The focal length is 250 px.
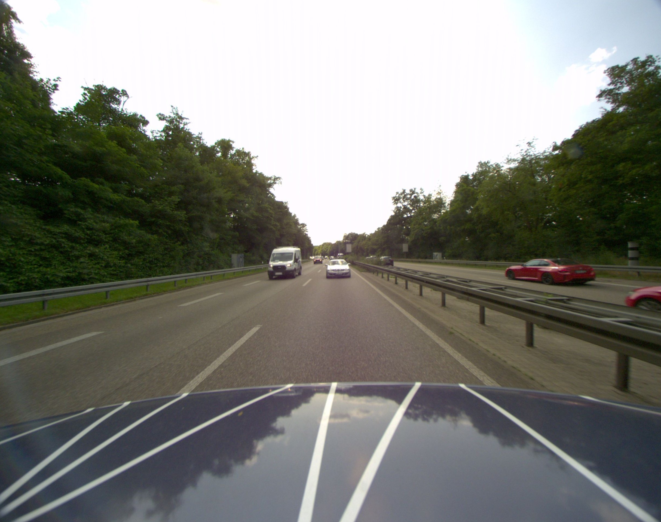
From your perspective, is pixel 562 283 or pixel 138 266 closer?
pixel 562 283

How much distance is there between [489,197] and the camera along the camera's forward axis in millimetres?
23860

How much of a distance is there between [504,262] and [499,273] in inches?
339

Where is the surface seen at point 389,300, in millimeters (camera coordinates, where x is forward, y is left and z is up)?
(9042, -2182, -1433)

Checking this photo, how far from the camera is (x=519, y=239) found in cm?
2632

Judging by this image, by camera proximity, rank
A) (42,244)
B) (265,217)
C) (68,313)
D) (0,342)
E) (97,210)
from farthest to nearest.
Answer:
1. (265,217)
2. (97,210)
3. (42,244)
4. (68,313)
5. (0,342)

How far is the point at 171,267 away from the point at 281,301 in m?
11.7

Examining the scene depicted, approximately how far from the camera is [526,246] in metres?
24.8

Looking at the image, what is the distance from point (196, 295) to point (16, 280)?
5.77 metres

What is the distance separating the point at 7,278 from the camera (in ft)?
29.1

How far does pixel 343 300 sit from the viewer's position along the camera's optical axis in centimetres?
946

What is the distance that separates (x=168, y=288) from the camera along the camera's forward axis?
13.4 metres

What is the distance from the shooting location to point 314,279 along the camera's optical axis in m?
17.7

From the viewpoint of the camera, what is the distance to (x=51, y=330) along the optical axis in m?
6.70

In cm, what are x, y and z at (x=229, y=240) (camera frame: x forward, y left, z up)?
(2706, 1085, 226)

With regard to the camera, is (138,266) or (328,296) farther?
(138,266)

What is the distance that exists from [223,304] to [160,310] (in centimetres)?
203

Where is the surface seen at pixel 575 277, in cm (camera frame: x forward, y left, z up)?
(1141, -1153, -78)

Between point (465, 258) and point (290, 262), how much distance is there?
97.9 feet

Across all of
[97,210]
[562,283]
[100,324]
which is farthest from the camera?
[97,210]

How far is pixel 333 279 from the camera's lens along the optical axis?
689 inches

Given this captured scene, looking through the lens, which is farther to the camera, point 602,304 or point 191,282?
point 191,282

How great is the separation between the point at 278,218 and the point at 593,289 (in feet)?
132
